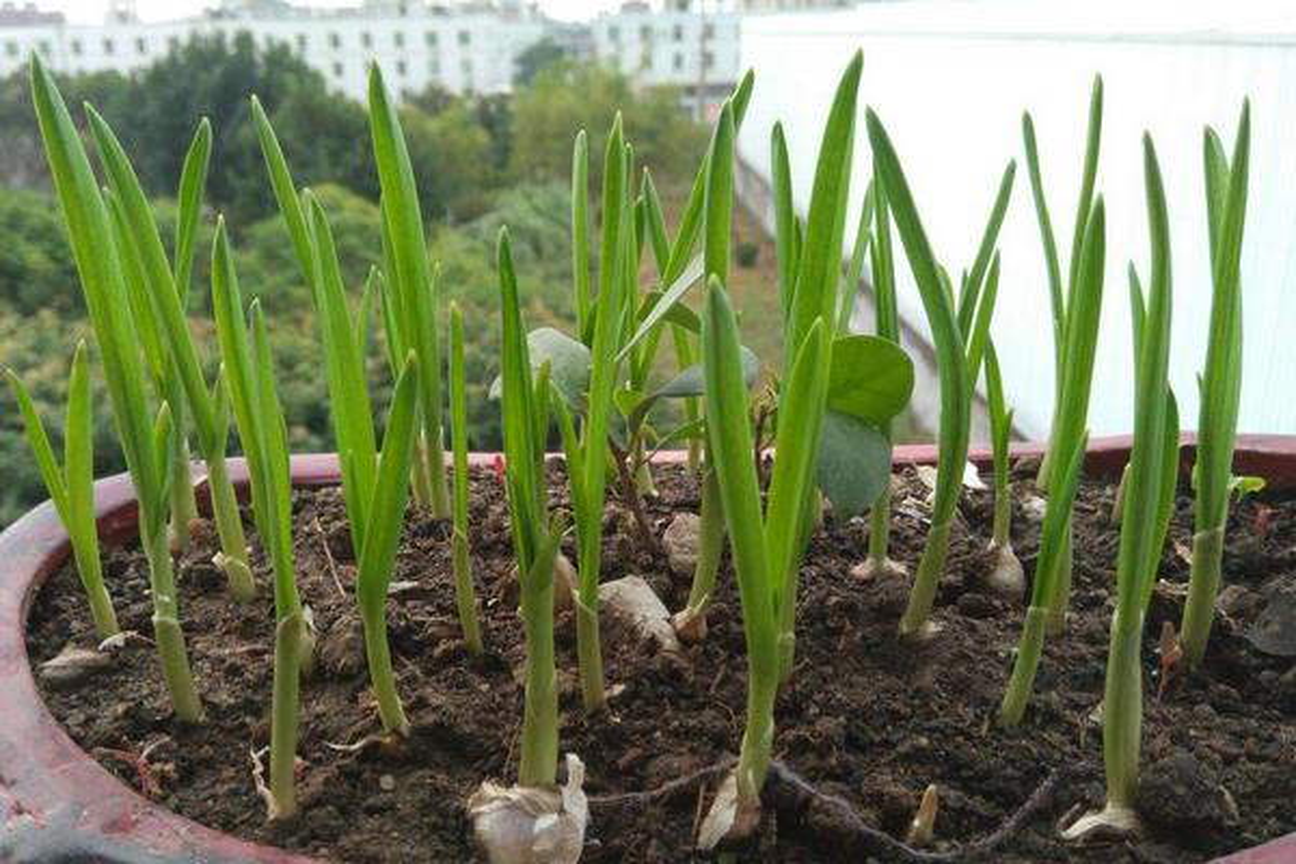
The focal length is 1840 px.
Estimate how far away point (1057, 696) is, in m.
0.588
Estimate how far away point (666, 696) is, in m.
0.584
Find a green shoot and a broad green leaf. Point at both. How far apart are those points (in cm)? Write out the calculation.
Green shoot: at (1137, 525), depth ≈ 49.7 cm
Broad green leaf: at (1148, 402), depth ≈ 47.7 cm
Difference in the image plane ≈ 3.3 cm
Depth difference = 49.7 - 47.7 = 2.0 cm
Distance = √(difference in the image plane² + depth difference²) = √(3.3² + 2.0²) = 3.9 cm
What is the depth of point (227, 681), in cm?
60.4
